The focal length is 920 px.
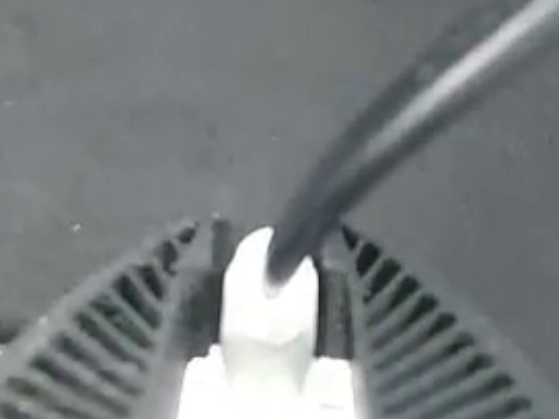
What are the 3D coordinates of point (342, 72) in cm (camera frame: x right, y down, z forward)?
(1.4, -3.0, 20.3)

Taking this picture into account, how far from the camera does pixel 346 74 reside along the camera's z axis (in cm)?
20.3

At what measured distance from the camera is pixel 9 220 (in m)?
0.22

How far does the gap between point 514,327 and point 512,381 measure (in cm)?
11.3

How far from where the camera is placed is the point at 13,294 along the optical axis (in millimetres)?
220

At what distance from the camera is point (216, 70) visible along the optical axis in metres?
0.21

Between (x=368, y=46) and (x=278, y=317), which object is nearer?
(x=278, y=317)

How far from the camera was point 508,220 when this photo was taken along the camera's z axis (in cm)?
20.2

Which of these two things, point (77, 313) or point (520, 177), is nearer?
point (77, 313)

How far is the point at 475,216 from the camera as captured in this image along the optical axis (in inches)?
7.97

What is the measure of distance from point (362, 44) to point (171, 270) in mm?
99

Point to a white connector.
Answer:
[266, 413]

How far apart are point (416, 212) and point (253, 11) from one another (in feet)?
0.19

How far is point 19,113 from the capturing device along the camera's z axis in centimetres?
21.4

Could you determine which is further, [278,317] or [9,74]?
[9,74]

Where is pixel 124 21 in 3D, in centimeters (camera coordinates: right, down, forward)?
(-3.5, -4.2, 20.8)

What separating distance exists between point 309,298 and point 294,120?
0.09m

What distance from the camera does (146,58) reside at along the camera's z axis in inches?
8.21
